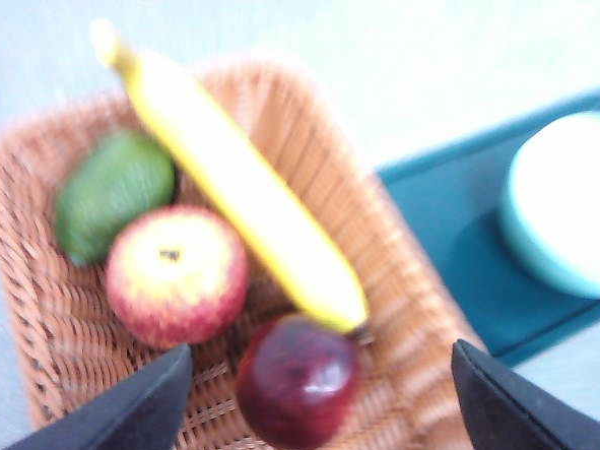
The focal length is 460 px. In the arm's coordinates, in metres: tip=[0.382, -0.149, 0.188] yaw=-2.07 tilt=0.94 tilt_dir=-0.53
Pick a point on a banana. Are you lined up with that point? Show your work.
Banana: at (179, 112)
Spot straight below the gripper: (316, 433)
Offset right in the picture ≈ -0.077 m
Offset up in the picture ≈ 0.156 m
Picture right, in the arm's axes = (cos(yaw), sin(yaw)) = (cos(-2.07), sin(-2.07)) = (-0.479, -0.878)
Picture up, in the arm's axes = (-sin(yaw), cos(yaw)) = (0.878, -0.479)
Move = offset right × picture right + offset up × picture up = -0.077 × (-0.479, -0.878) + 0.156 × (0.878, -0.479) = (0.174, -0.007) m
Goal = tip + move = (0.382, -0.149) + (0.174, -0.007) = (0.556, -0.156) m
Length of the move = √(0.174² + (-0.007)²) = 0.174 m
Lined up (within 0.02 m)? 0.174 ≥ 0.02, so no
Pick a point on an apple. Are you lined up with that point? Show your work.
Apple: at (177, 269)
Spot straight below the gripper: (316, 433)
Offset right in the picture ≈ -0.067 m
Offset up in the picture ≈ 0.066 m
Picture right, in the arm's axes = (cos(yaw), sin(yaw)) = (cos(-2.07), sin(-2.07)) = (-0.479, -0.878)
Picture up, in the arm's axes = (-sin(yaw), cos(yaw)) = (0.878, -0.479)
Move = offset right × picture right + offset up × picture up = -0.067 × (-0.479, -0.878) + 0.066 × (0.878, -0.479) = (0.090, 0.027) m
Goal = tip + move = (0.382, -0.149) + (0.090, 0.027) = (0.472, -0.122) m
Length of the move = √(0.090² + 0.027²) = 0.094 m
Lined up (within 0.02 m)? 0.094 ≥ 0.02, so no
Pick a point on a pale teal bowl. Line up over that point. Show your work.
Pale teal bowl: at (572, 195)
Spot straight below the gripper: (316, 433)
Offset right in the picture ≈ 0.194 m
Offset up in the picture ≈ 0.181 m
Picture right, in the arm's axes = (cos(yaw), sin(yaw)) = (cos(-2.07), sin(-2.07)) = (-0.479, -0.878)
Picture up, in the arm's axes = (-sin(yaw), cos(yaw)) = (0.878, -0.479)
Move = offset right × picture right + offset up × picture up = 0.194 × (-0.479, -0.878) + 0.181 × (0.878, -0.479) = (0.066, -0.257) m
Goal = tip + move = (0.382, -0.149) + (0.066, -0.257) = (0.448, -0.406) m
Length of the move = √(0.066² + (-0.257)²) = 0.265 m
Lined up before the move (within 0.02 m)? 0.265 ≥ 0.02, so no
